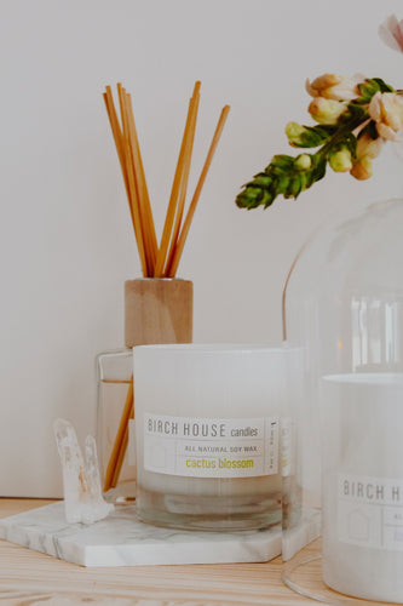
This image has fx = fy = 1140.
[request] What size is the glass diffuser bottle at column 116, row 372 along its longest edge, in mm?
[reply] Approx. 124 mm
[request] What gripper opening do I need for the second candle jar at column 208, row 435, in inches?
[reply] Approx. 3.6 in
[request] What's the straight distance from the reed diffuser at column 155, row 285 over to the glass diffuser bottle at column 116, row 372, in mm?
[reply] Approx. 57 mm
